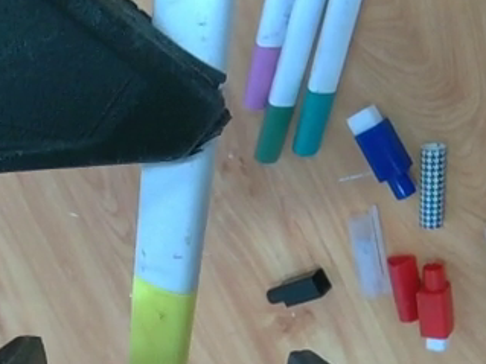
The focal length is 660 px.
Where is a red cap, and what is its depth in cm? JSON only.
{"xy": [402, 265], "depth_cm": 29.6}
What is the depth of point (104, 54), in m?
0.09
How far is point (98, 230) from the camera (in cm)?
42.5
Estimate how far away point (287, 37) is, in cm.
28.0
